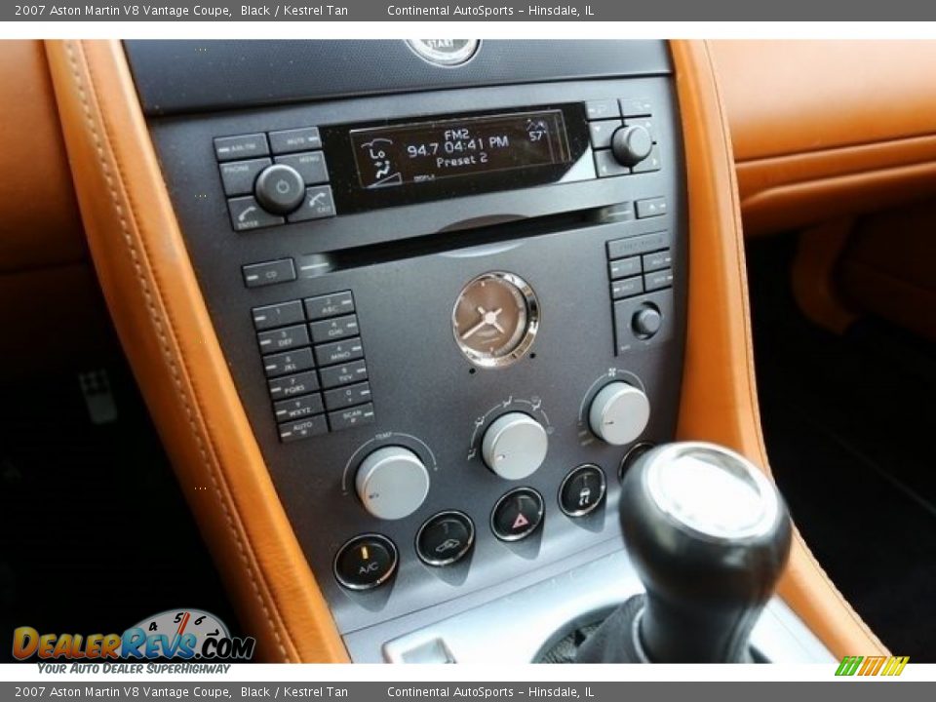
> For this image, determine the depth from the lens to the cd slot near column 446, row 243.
51.8 cm or so.
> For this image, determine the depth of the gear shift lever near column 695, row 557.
40.8 cm or so.
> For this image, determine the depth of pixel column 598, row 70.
53.9 cm or so.
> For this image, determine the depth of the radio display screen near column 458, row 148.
51.2 cm or so.
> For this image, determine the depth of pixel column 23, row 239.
52.4 cm or so.
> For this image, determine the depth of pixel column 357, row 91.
49.3 cm or so.
